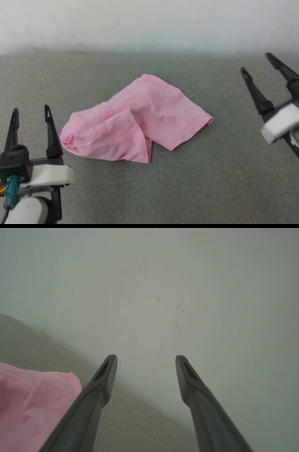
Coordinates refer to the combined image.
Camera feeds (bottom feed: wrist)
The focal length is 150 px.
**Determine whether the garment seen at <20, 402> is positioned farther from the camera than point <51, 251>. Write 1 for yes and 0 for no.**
0

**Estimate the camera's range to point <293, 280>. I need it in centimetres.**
I'd say 31.1 centimetres.

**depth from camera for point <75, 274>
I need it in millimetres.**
Somewhere near 515 millimetres.

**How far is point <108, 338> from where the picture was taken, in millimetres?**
Roughly 539 millimetres from the viewpoint.

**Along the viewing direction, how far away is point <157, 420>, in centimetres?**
Around 37.2 centimetres.

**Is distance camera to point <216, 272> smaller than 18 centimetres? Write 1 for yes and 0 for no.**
0

